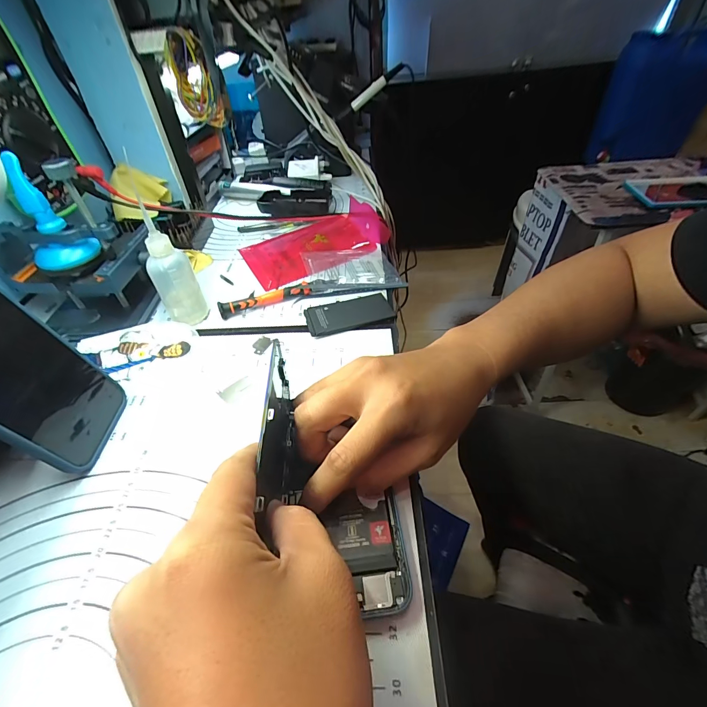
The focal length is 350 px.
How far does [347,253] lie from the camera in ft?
1.405

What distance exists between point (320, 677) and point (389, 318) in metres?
0.283

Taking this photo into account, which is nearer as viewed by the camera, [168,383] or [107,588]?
[107,588]

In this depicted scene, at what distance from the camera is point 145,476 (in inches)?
9.62

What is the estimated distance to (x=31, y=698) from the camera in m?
0.167

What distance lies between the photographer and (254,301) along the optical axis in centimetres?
36.3

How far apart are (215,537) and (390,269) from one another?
0.343 m

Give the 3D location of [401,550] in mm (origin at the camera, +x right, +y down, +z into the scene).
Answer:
(27, 111, 200)

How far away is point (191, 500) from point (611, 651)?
436 millimetres

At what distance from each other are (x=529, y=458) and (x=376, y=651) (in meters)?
0.417

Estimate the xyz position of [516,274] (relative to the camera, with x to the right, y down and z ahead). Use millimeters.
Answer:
(418, -204, 912)

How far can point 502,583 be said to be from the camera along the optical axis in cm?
49.2

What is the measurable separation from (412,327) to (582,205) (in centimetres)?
83.0

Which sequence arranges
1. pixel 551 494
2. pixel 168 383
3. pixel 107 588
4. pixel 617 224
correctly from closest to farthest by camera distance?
pixel 107 588
pixel 168 383
pixel 551 494
pixel 617 224

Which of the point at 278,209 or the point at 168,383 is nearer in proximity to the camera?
the point at 168,383

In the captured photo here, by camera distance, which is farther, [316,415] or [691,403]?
[691,403]

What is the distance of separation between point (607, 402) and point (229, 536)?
129.2 cm

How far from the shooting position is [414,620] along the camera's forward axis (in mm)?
183

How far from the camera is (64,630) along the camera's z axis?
18.5 centimetres

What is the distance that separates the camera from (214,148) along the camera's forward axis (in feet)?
1.975

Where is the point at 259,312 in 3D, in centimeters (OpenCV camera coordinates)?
(-10.0, -4.4, 36.9)

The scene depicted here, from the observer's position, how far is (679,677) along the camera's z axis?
319 mm

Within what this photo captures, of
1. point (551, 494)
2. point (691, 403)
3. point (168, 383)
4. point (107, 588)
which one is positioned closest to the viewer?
point (107, 588)
